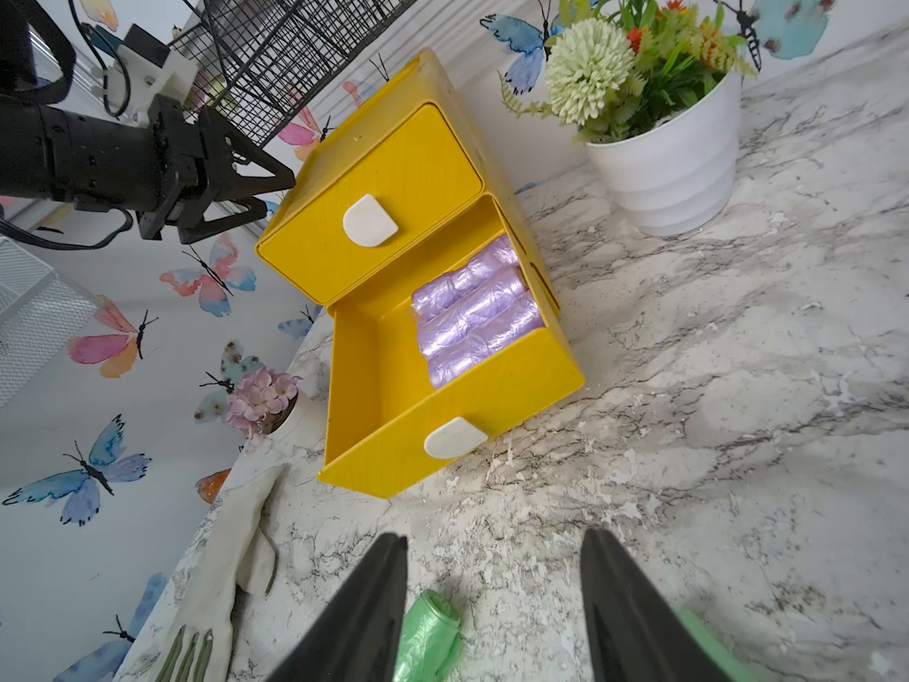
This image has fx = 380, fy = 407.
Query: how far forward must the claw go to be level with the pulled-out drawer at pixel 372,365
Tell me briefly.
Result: 10.1 inches or so.
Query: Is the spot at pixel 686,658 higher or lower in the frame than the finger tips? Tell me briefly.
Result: The spot at pixel 686,658 is lower in the frame.
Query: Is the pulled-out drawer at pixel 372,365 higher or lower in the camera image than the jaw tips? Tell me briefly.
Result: The pulled-out drawer at pixel 372,365 is higher in the camera image.
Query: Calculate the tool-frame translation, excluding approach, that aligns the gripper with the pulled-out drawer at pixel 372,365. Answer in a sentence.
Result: The gripper should go 4.3 inches left and 3.9 inches down.
